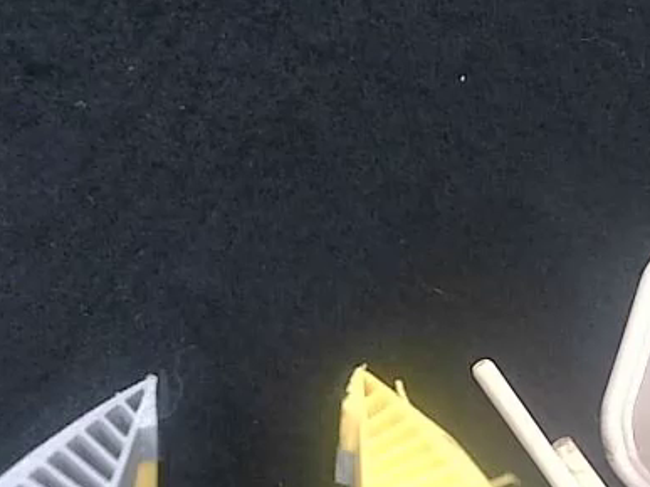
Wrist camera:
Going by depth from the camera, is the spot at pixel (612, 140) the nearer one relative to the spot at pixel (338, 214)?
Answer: no
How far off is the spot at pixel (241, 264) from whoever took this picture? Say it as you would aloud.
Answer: eighteen centimetres
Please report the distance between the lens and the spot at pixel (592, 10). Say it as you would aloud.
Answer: twenty-three centimetres
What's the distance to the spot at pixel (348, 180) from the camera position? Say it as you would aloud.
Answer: nineteen centimetres
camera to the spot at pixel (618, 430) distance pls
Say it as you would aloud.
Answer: nineteen centimetres
